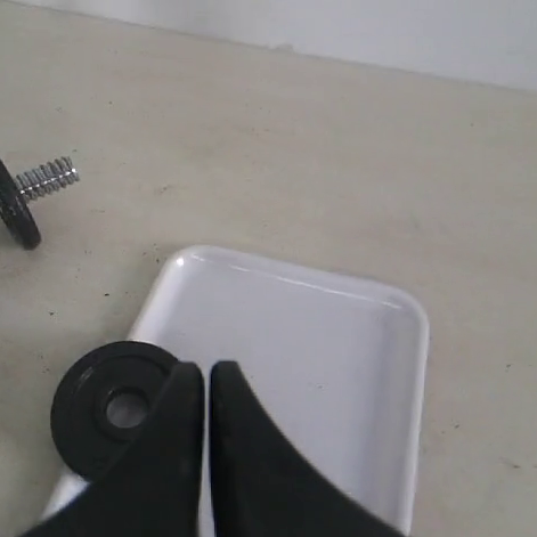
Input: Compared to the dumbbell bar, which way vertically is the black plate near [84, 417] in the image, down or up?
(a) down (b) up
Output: (a) down
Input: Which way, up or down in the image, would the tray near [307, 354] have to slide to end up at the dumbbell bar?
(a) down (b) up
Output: (b) up
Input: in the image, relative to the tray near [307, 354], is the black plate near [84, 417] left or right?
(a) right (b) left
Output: (b) left
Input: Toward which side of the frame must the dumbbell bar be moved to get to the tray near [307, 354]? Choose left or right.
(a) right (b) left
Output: (a) right
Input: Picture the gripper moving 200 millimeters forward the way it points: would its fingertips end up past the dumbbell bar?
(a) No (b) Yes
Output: (a) No
